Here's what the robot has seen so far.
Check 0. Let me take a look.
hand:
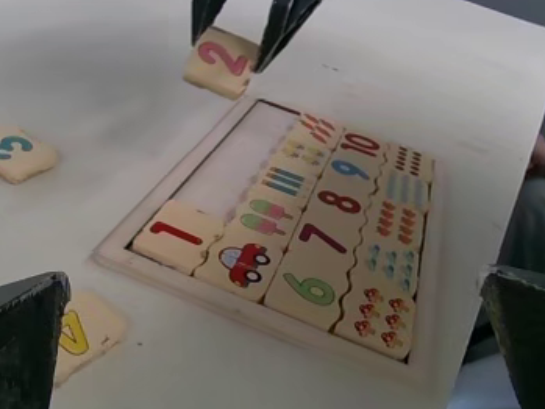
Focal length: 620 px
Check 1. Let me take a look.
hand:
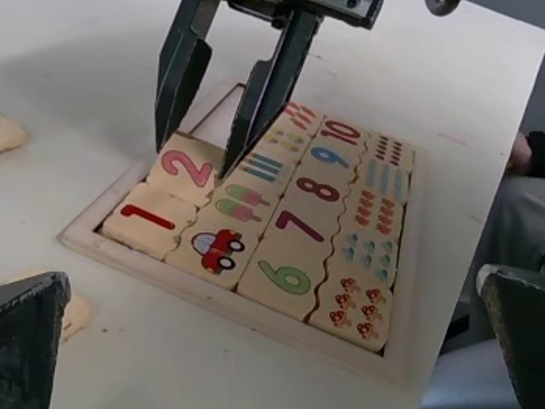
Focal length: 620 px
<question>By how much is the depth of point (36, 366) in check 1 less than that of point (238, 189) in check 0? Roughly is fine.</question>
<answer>207 mm</answer>
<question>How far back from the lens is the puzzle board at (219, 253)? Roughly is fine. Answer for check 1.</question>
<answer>234 mm</answer>
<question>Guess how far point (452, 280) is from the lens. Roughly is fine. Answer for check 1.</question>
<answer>279 mm</answer>
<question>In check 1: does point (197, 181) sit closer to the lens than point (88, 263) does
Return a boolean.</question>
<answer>false</answer>
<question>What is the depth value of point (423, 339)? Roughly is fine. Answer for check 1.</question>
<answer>238 mm</answer>
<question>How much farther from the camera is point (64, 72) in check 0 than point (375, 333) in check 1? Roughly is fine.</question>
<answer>129 mm</answer>
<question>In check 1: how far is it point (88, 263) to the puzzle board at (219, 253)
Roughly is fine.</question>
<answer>49 mm</answer>
